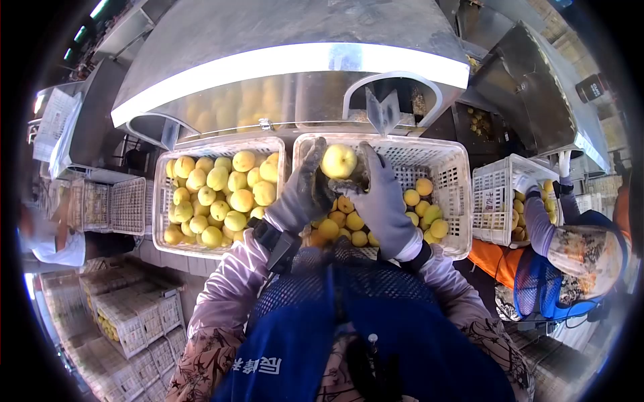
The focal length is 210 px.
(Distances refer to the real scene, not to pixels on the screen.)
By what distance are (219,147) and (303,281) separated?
513 mm

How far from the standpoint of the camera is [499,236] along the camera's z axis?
0.581 metres

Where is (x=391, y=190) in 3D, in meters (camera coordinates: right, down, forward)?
(0.093, -0.025, 0.308)

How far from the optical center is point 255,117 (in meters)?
0.595

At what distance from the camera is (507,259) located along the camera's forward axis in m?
0.507

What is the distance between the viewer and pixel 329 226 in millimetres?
682

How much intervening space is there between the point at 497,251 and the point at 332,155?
2.355 feet

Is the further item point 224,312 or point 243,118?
point 243,118

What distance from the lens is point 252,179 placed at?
0.617 m

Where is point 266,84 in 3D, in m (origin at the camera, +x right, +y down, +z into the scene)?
(-0.224, -0.421, 0.597)

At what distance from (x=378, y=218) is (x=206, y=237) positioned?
21.41 inches

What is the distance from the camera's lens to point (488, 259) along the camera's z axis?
1.940 ft

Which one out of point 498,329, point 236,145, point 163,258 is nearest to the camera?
point 498,329

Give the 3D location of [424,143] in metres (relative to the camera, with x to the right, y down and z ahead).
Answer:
(0.271, -0.184, 0.540)

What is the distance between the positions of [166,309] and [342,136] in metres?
1.865

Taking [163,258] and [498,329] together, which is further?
[163,258]

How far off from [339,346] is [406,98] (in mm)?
572

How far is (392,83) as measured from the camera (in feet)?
1.609

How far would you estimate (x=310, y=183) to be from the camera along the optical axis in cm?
33.3

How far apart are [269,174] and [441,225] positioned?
588mm

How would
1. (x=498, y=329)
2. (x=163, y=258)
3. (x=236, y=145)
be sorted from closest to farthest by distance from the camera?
(x=498, y=329), (x=236, y=145), (x=163, y=258)

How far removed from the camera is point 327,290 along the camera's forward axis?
0.246 meters
